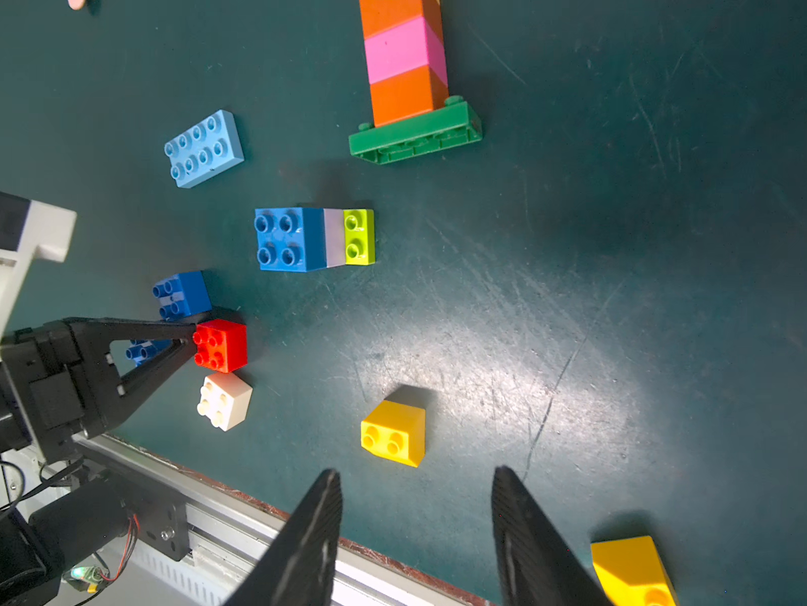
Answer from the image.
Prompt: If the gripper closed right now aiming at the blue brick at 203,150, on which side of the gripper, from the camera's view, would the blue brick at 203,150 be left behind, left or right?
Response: Left.

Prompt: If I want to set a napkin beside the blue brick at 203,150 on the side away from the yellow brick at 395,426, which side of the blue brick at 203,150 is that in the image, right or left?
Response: Left.

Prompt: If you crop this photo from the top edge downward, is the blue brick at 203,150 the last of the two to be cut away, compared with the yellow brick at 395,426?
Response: No.

